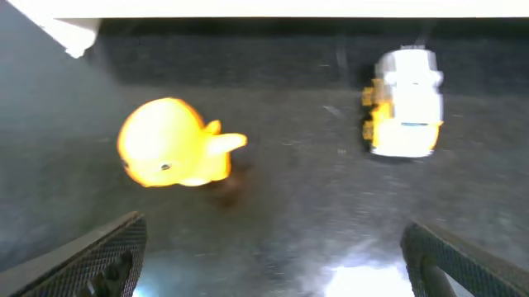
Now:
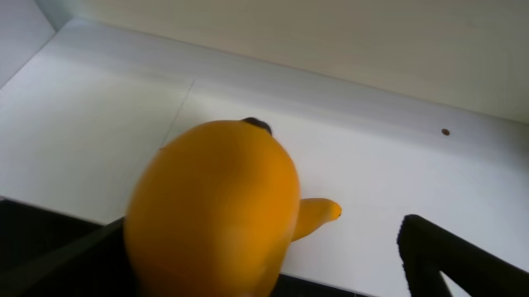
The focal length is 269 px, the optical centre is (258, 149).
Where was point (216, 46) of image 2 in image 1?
out of view
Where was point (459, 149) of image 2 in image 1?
out of view
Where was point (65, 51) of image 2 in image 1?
out of view
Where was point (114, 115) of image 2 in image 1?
out of view
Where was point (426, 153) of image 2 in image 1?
out of view
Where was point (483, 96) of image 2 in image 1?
out of view
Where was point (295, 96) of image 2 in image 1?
out of view
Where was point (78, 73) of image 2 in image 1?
out of view
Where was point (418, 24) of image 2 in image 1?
out of view
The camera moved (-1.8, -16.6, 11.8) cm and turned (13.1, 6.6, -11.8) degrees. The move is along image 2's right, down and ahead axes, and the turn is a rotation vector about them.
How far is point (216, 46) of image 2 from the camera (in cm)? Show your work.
Match in image 1: out of view, so can't triangulate
Depth ≈ 28.2 cm
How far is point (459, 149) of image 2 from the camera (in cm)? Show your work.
Match in image 1: out of view, so can't triangulate
Depth ≈ 24.3 cm
